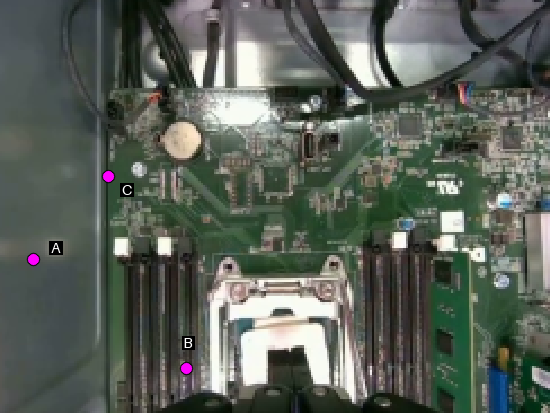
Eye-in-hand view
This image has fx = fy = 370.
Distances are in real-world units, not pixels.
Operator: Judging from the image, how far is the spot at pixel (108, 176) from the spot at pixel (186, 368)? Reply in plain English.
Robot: The spot at pixel (186, 368) lies at a distance from the spot at pixel (108, 176) of about 0.108 m.
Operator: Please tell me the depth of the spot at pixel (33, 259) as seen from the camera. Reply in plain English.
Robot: From the lens, the spot at pixel (33, 259) is about 0.128 m away.
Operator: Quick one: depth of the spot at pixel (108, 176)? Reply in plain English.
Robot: The camera is separated from the spot at pixel (108, 176) by 0.191 m.
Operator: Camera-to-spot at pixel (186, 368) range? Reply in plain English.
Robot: The distance between the lens and the spot at pixel (186, 368) is 0.186 m.
